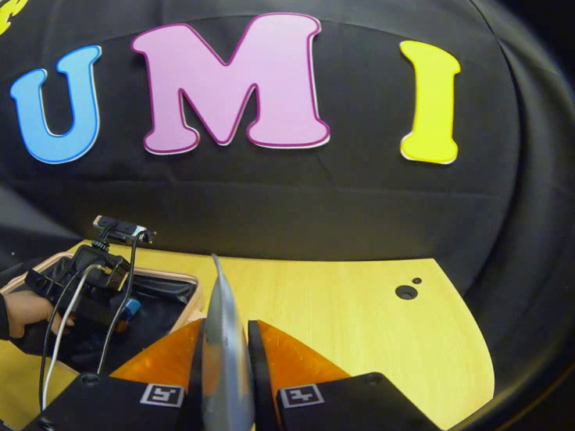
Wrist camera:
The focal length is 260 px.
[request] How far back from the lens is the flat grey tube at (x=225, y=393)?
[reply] 6.7 centimetres
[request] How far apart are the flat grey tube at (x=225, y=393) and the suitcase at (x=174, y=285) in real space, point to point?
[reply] 43.9 centimetres
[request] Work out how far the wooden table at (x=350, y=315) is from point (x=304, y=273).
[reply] 17.2 centimetres
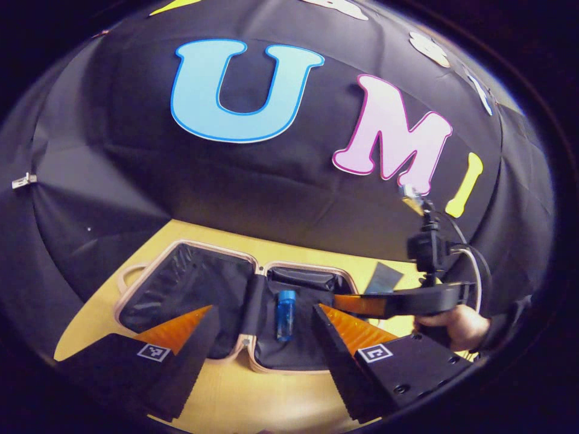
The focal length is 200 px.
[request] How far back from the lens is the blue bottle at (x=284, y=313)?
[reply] 37.4 centimetres
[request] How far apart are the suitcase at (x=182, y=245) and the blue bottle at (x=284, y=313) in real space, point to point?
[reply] 31.4 centimetres
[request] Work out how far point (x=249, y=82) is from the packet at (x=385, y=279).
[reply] 77.5 centimetres
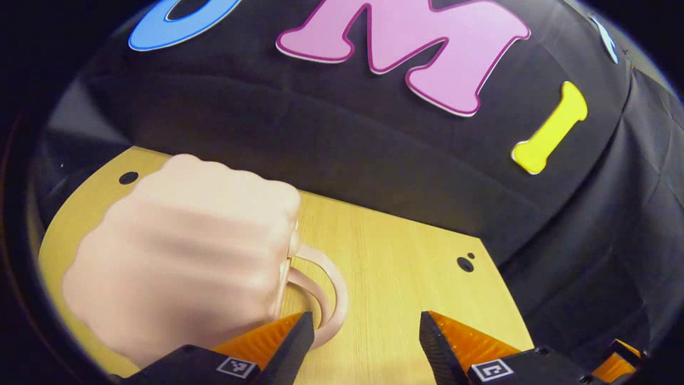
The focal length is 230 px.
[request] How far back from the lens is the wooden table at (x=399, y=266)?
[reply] 44.7 centimetres
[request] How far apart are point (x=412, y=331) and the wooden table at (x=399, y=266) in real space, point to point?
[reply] 16.7 centimetres
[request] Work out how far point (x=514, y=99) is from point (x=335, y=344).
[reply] 57.2 centimetres
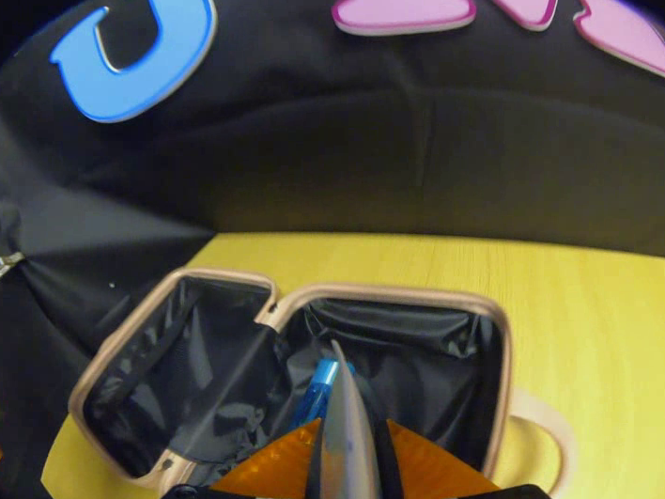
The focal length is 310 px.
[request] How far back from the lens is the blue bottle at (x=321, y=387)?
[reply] 24.8 centimetres
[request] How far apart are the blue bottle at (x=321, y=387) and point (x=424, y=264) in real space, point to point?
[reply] 23.5 centimetres
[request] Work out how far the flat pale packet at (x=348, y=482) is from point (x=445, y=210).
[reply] 35.7 centimetres
